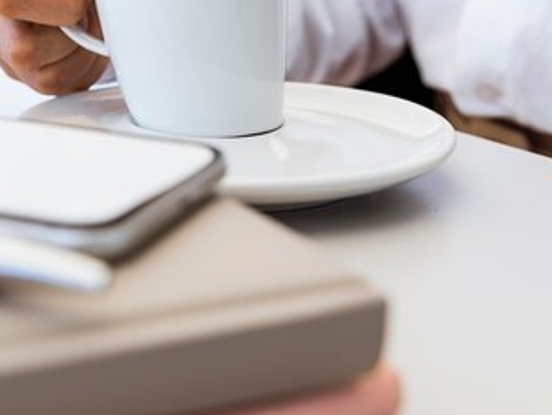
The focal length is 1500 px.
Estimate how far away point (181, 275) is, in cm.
35.6
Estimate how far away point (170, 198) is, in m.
0.376
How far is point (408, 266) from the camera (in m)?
0.448
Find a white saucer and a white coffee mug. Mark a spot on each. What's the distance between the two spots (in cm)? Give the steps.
White saucer: pixel (300, 147), depth ≈ 51.4 cm
White coffee mug: pixel (192, 15), depth ≈ 51.9 cm
Difference across the image ≈ 5.8 cm
Depth difference = 51.9 - 51.4 = 0.5 cm
Distance = √(difference across the image² + depth difference²) = √(5.8² + 0.5²) = 5.8 cm
